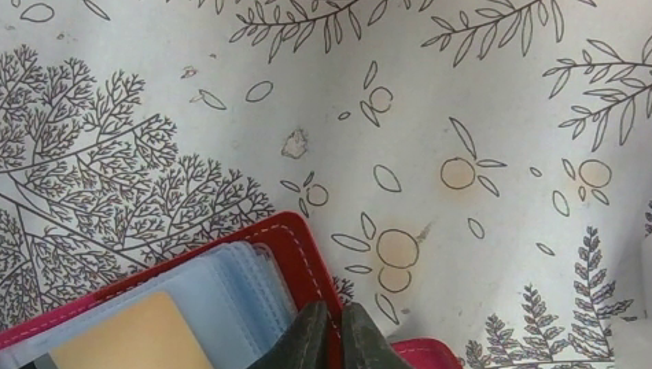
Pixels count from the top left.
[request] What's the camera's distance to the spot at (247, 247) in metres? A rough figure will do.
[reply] 0.15
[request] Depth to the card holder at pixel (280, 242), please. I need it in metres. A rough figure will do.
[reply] 0.15
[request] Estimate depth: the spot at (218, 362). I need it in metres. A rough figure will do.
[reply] 0.15
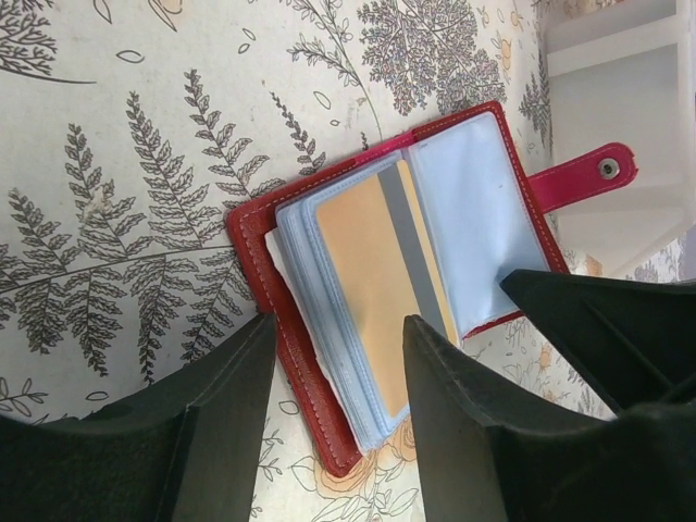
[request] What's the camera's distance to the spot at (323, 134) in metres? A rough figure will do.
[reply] 0.17
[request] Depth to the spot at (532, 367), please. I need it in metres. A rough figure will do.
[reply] 0.30
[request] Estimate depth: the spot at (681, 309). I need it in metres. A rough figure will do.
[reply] 0.20
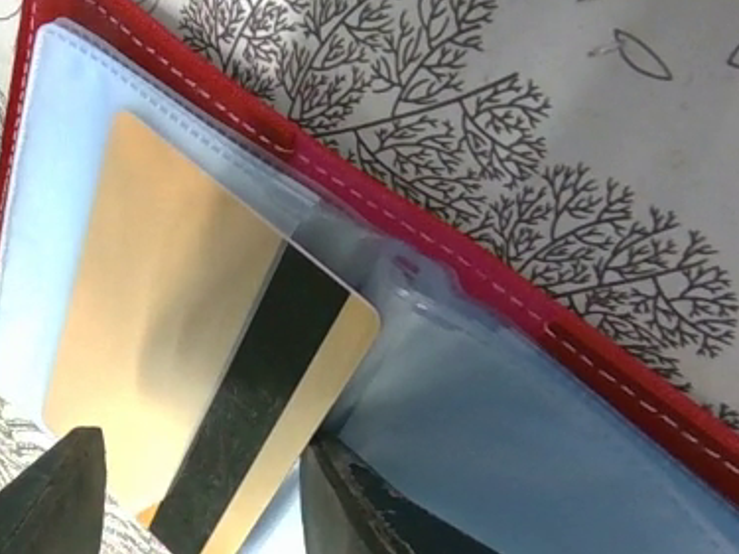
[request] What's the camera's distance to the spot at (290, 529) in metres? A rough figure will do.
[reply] 0.16
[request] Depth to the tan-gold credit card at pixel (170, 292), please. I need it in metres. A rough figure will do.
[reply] 0.14
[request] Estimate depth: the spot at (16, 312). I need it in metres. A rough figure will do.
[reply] 0.17
